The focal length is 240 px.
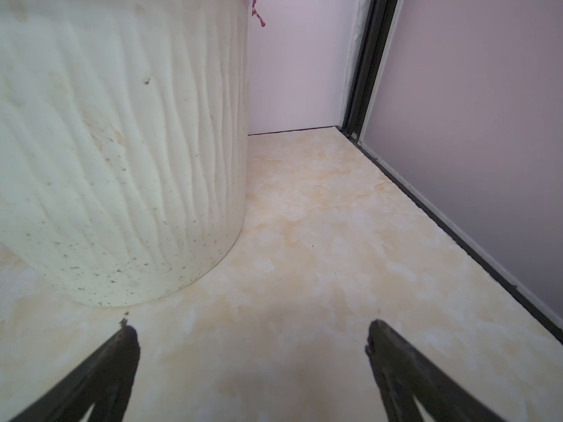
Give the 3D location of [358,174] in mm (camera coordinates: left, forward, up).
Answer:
(-109, 358, 50)

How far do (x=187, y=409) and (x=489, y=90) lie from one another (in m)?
0.407

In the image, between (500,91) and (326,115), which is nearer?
(500,91)

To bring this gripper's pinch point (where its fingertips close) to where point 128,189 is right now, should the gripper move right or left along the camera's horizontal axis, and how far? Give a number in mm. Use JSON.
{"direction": "left", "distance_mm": 72}

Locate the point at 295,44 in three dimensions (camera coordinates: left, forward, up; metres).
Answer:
(-0.024, 0.420, 0.281)

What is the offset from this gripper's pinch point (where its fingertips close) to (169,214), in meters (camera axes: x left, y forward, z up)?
(0.062, 0.054, 0.044)

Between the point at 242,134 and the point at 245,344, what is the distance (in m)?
0.154

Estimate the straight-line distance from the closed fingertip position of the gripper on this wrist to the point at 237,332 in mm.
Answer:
104

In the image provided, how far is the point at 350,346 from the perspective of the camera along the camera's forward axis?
189 mm

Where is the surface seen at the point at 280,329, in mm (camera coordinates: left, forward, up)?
(2, 192, -87)

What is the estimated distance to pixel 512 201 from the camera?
0.951 feet

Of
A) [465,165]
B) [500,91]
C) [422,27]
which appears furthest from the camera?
[422,27]

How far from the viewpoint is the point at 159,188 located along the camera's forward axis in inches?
5.24

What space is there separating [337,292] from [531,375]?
13.0 cm

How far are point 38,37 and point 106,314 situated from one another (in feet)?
0.624

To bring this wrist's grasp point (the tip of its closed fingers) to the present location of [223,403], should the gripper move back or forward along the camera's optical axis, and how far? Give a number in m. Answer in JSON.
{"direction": "forward", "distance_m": 0.060}

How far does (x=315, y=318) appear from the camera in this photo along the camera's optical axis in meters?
0.202

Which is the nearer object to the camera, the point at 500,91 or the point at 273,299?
the point at 273,299

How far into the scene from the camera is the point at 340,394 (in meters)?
0.167

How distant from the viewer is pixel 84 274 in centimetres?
15.3

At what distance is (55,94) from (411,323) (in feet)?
0.859

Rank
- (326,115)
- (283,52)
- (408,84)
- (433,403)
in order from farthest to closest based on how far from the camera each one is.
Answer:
(326,115) > (283,52) > (408,84) > (433,403)

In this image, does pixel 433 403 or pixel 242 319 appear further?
pixel 242 319

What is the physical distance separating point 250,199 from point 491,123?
0.287 metres

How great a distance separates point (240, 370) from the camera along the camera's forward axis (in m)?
0.169

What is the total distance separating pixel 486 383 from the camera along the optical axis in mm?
183

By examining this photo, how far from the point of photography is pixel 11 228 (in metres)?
0.121
